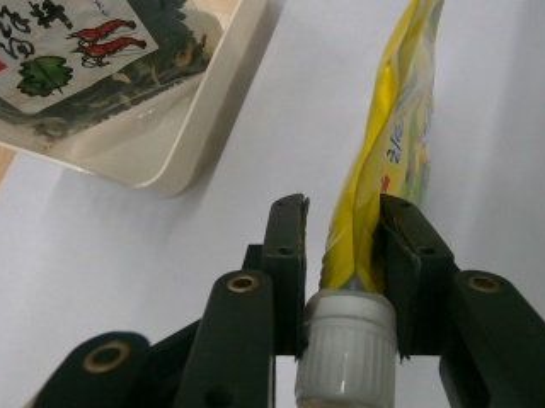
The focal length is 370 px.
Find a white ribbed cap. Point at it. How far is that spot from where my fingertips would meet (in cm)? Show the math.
Where the fingertips would meet: at (335, 225), depth ≈ 11.2 cm
White ribbed cap: at (344, 344), depth ≈ 7.4 cm
Ahead = object depth − fingertip depth = 7.4 − 11.2 = -3.8 cm
Right of the fingertips ≈ -0.2 cm
Down from the fingertips ≈ 2.2 cm
Total distance = √(ahead² + right² + down²) = √((-3.8)² + (-0.2)² + 2.2²) = 4.4 cm
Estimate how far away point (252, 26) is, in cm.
31.6
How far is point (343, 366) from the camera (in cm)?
7.2
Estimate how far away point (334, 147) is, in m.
0.29
